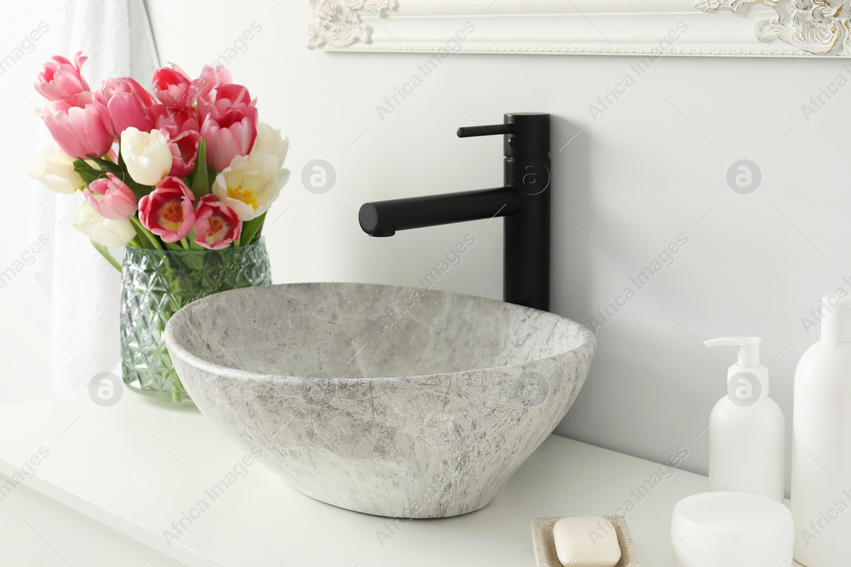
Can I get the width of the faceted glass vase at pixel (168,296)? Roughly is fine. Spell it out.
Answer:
seventeen centimetres
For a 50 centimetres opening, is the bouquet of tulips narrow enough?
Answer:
yes
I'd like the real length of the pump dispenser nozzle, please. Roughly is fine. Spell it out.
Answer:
five centimetres
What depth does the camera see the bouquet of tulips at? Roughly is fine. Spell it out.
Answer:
one hundred twenty-one centimetres
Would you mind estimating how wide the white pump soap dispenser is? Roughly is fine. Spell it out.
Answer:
six centimetres
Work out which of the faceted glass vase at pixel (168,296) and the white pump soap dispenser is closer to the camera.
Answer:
the white pump soap dispenser
